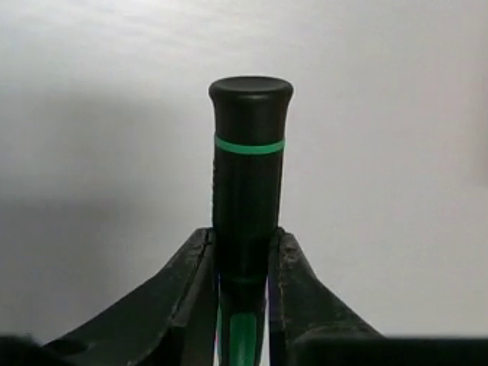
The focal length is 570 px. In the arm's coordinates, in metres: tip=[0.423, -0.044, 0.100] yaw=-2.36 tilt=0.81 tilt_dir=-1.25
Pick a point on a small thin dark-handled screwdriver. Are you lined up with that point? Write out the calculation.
Small thin dark-handled screwdriver: at (248, 161)
Spot straight below the gripper: (163, 187)
Gap right in the picture: about -0.007 m (as if seen from straight overhead; perspective puts the point's pixel right of the landing spot)
Gap up in the picture: about 0.024 m
Picture right, in the arm's axes = (cos(yaw), sin(yaw)) = (cos(-2.36), sin(-2.36)) = (-0.710, -0.704)
Picture up, in the arm's axes = (-sin(yaw), cos(yaw)) = (0.704, -0.710)
Move = gap right * picture right + gap up * picture up = -0.007 * (-0.710, -0.704) + 0.024 * (0.704, -0.710) = (0.022, -0.012) m
New position = tip + move = (0.423, -0.044) + (0.022, -0.012) = (0.445, -0.056) m
Length of the move = sqrt(0.022^2 + (-0.012)^2) = 0.025 m
Lined up (within 0.02 m)? 0.025 >= 0.02, so no
